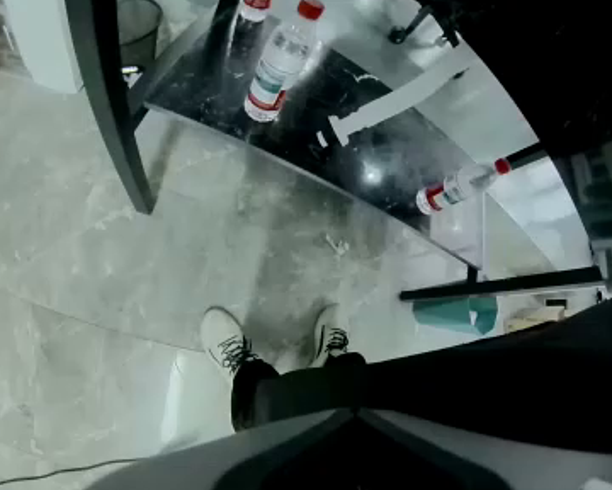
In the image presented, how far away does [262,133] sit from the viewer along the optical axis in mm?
441

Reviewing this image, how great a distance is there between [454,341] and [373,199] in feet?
2.832

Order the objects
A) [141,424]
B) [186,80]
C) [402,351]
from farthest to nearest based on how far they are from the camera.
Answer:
1. [402,351]
2. [141,424]
3. [186,80]

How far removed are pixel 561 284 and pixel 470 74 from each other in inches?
45.15

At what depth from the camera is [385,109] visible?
41.7 cm

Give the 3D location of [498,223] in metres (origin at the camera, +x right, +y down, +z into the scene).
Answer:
(0.920, -0.131, 1.036)

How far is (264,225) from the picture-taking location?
754mm

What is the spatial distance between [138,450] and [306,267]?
67.7 cm

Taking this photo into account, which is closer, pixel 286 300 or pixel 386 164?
pixel 386 164

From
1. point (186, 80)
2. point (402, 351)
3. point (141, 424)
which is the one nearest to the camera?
point (186, 80)

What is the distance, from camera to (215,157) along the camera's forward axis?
0.742 meters

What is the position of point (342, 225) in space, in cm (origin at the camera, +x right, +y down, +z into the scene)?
(12.1, -6.7, 85.9)

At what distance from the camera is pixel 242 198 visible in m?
0.747

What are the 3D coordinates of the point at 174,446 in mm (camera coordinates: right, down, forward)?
(-359, 490, 517)

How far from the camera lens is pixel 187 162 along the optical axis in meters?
0.709

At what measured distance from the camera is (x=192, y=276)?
0.648m

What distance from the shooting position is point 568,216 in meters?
1.007

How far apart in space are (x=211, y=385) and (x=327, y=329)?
0.346 m

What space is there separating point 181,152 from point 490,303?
1.126 m

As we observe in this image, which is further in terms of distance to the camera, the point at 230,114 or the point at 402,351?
the point at 402,351

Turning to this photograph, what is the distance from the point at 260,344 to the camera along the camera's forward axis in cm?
66.8

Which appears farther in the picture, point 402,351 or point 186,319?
point 402,351

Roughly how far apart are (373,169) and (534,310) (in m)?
1.815
